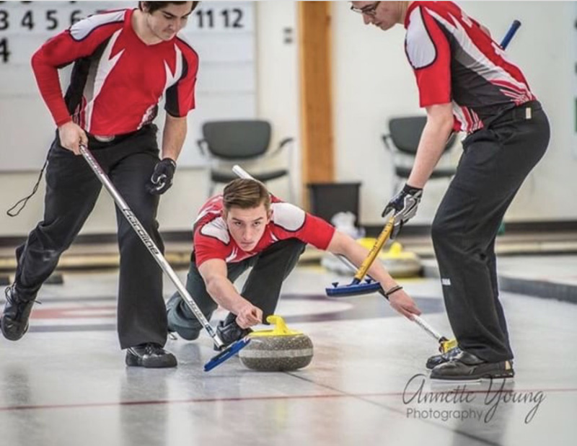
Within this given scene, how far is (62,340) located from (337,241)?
204 centimetres

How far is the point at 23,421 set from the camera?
5.89 m

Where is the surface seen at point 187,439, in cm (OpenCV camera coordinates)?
(-23, 49, 535)

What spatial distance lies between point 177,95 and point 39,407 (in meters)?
1.97

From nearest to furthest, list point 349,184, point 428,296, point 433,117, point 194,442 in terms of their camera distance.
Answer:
1. point 194,442
2. point 433,117
3. point 428,296
4. point 349,184

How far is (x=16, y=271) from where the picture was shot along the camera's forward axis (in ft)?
28.4

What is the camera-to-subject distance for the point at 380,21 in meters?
6.88

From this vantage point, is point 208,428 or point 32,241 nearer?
point 208,428

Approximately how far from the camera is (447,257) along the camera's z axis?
692 centimetres

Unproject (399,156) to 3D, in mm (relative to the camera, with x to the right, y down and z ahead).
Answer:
(967, -579, 20734)

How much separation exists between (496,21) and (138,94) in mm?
13471

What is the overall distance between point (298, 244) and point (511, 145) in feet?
5.21

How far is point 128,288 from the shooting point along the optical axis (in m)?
7.84

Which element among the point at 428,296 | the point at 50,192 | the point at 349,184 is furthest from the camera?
the point at 349,184

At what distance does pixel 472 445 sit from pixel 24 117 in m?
14.7

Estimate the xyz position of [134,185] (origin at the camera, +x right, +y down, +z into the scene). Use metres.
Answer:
(-0.51, -0.12, 7.91)

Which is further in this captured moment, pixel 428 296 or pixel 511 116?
pixel 428 296

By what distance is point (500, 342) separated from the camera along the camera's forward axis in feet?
23.1

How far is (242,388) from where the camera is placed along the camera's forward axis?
22.4ft

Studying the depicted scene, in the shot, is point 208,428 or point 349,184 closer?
point 208,428

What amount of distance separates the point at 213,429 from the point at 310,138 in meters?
15.2

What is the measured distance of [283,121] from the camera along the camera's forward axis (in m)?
20.7

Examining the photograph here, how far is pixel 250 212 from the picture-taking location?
744 centimetres
